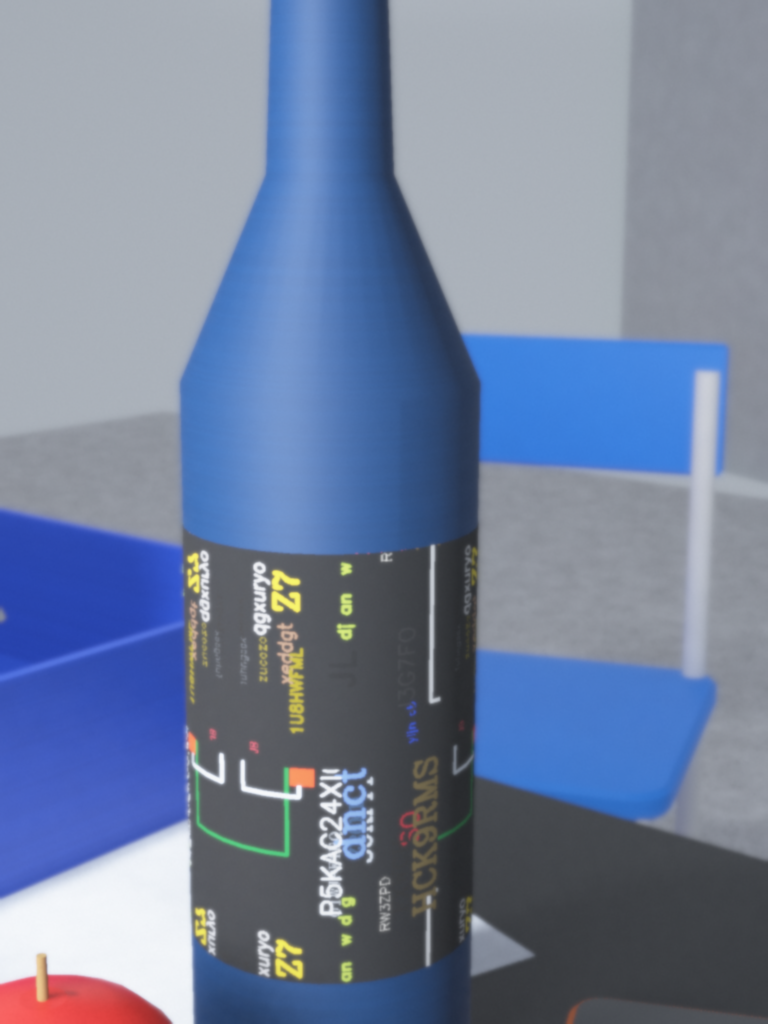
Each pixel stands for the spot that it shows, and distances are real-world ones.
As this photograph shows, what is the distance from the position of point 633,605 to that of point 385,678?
3630 mm

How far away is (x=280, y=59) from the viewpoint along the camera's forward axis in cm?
39.1

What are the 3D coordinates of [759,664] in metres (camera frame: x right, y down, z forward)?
(0.799, 0.325, 3.517)

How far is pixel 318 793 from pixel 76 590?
1.260 ft

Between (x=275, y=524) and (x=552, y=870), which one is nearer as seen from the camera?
(x=275, y=524)

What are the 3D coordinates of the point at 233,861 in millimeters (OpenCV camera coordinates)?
(-38, 87, 413)

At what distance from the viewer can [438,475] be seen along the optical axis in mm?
395

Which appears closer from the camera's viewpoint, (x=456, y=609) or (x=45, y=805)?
(x=456, y=609)

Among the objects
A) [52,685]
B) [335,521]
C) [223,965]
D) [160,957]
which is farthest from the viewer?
[52,685]

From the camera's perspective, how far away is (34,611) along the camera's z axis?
0.783 meters

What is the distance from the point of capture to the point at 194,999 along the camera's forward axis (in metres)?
0.441

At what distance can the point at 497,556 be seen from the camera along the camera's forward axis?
4449 millimetres

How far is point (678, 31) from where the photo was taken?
5.649 meters

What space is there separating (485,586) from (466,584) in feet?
12.269

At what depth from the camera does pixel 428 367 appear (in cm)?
39.1

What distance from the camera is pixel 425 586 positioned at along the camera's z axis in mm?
398

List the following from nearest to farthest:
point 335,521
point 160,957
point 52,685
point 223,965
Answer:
point 335,521 < point 223,965 < point 160,957 < point 52,685

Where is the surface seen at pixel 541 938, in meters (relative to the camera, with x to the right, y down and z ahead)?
(0.050, 0.135, 0.522)

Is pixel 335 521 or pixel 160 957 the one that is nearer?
pixel 335 521

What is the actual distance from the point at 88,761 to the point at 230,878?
0.550ft

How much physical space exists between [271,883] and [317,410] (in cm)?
11.9

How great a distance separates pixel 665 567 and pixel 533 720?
102.97 inches

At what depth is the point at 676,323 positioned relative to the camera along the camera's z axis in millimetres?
5808
